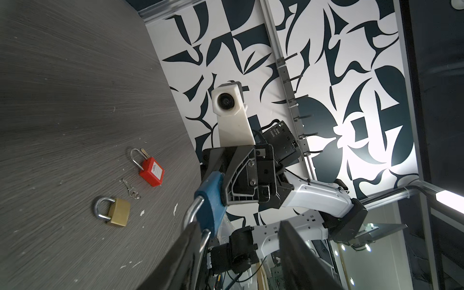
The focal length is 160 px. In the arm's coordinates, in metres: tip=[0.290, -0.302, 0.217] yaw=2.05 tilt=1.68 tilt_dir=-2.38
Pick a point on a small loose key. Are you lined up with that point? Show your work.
Small loose key: at (130, 189)
Spot straight below the gripper: below the image
Gap right in the image: about -0.009 m
Gap up in the image: about 0.191 m
Image right, in the arm's axes = (cos(yaw), sin(yaw)) = (cos(2.05), sin(2.05)) = (-0.461, 0.887)
Image up, in the arm's axes = (-sin(yaw), cos(yaw)) = (-0.887, -0.461)
Move = gap right * image right + gap up * image up = -0.009 * (-0.461, 0.887) + 0.191 * (-0.887, -0.461) = (-0.165, -0.096) m
Goal = tip + move = (0.290, -0.302) + (-0.165, -0.096) = (0.125, -0.398) m
Length of the move = sqrt((-0.165)^2 + (-0.096)^2) = 0.191 m
Lined up (within 0.02 m)? 0.191 >= 0.02, so no
